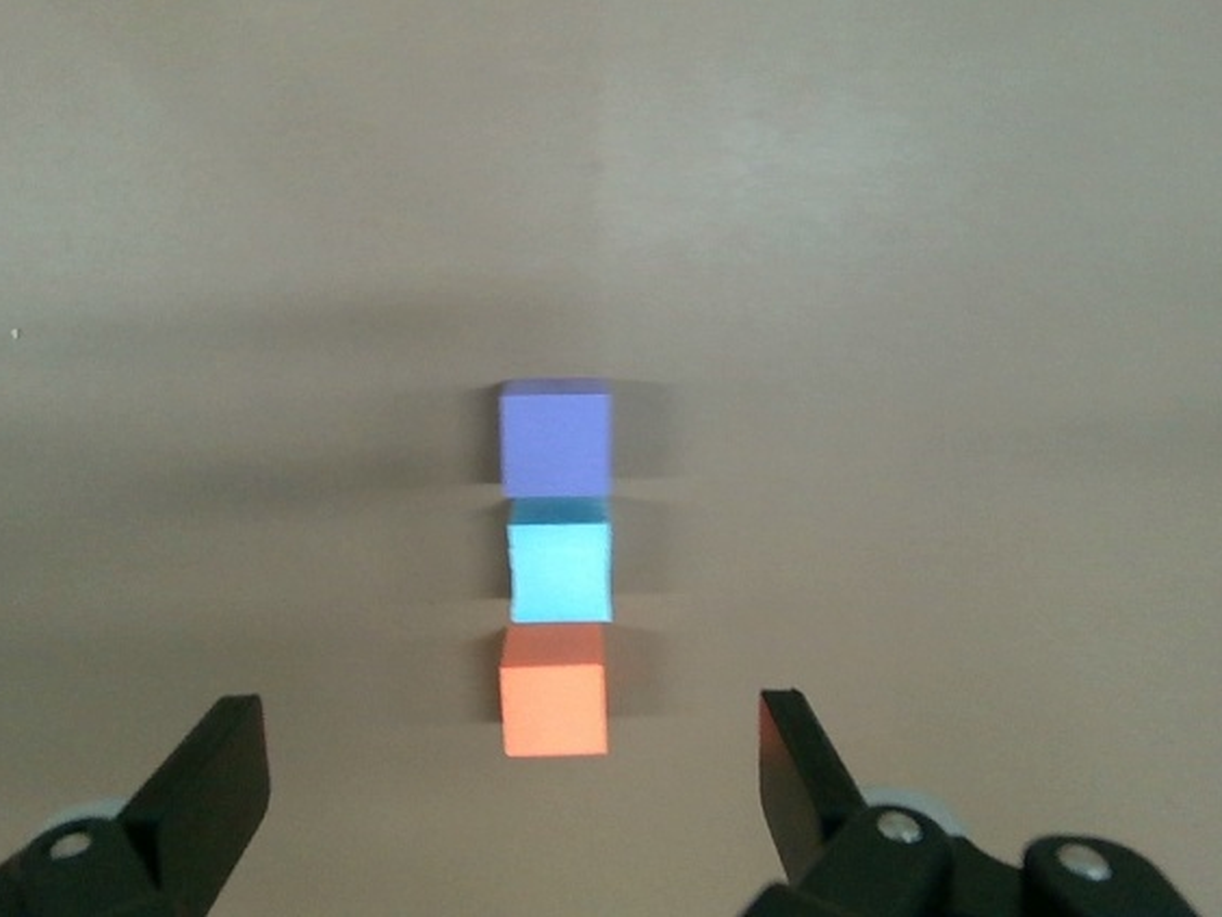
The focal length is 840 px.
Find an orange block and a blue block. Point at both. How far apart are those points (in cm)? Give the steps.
Orange block: at (551, 662), depth ~ 50.9 cm
Blue block: at (560, 536), depth ~ 49.2 cm
Difference across the image ~ 8.0 cm
Depth difference = 50.9 - 49.2 = 1.7 cm
Straight-line distance = sqrt(difference across the image**2 + depth difference**2) = sqrt(8.0**2 + 1.7**2) = 8.2 cm
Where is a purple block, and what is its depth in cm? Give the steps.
Pixel: (555, 419)
Edge pixels: (501, 437), (609, 437)
Size in the image = 609 - 501 = 108 px
Actual size ~ 6.1 cm
Distance from the camera = focal length * actual size / size in the image = 840 * 6.1 / 108 = 47.4 cm
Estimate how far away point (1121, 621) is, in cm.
55.4
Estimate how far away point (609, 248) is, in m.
0.508
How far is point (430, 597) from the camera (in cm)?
55.5
